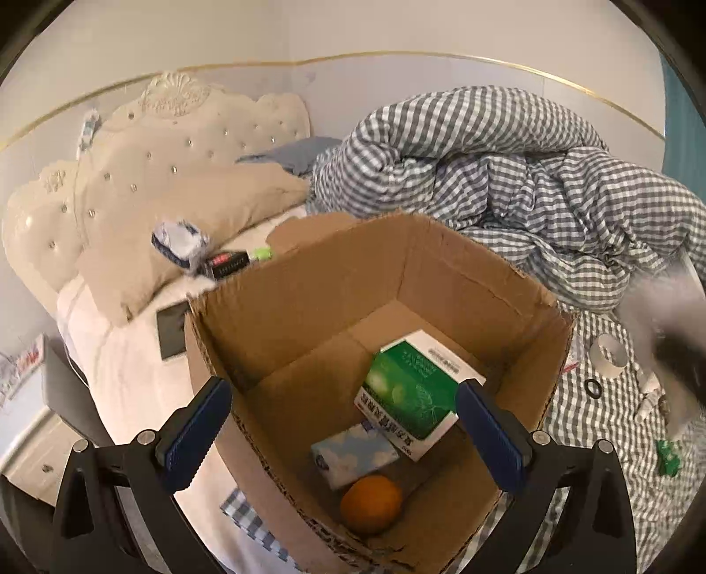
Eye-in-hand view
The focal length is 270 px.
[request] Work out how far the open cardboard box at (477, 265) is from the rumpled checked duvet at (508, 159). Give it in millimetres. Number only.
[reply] 288
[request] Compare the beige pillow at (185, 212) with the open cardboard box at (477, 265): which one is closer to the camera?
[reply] open cardboard box
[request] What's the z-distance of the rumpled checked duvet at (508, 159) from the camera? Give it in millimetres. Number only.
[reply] 386
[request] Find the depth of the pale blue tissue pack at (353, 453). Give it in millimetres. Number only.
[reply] 230
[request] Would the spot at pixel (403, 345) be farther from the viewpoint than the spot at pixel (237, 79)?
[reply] no
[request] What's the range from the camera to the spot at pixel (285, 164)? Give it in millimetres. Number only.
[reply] 947
